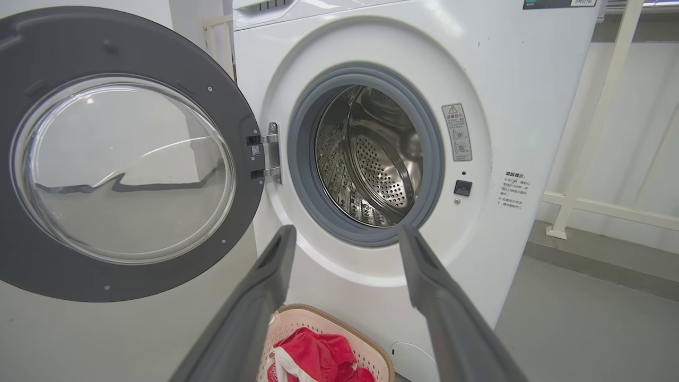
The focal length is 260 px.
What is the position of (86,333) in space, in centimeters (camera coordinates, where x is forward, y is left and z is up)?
(68.1, 68.1, -33.2)

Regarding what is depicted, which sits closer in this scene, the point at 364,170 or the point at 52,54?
the point at 52,54

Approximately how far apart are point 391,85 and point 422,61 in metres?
0.055

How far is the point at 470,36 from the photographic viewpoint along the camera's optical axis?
0.312 m

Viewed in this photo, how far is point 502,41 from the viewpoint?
296mm

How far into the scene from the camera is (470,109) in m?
0.350

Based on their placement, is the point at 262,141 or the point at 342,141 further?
the point at 342,141

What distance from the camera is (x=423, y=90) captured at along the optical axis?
14.94 inches

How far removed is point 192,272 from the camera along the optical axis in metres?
0.528

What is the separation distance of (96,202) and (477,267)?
0.589 meters

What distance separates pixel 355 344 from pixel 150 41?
0.641 meters

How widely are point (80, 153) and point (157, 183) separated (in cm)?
10.6

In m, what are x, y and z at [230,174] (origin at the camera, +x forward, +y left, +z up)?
(0.528, 0.217, 0.075)

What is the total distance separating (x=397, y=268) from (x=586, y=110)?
1062 millimetres

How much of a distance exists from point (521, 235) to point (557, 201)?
37.30 inches

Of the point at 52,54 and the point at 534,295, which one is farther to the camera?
the point at 534,295

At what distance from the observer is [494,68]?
1.012 ft

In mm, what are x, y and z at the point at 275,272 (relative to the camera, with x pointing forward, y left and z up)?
(85, 20, -20)

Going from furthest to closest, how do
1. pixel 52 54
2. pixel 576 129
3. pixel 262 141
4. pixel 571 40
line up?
pixel 576 129, pixel 262 141, pixel 52 54, pixel 571 40

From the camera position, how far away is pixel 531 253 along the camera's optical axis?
1.029 metres

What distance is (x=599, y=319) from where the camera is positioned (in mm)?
749

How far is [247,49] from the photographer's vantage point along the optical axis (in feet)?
1.748

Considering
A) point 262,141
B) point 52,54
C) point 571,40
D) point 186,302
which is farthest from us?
point 186,302
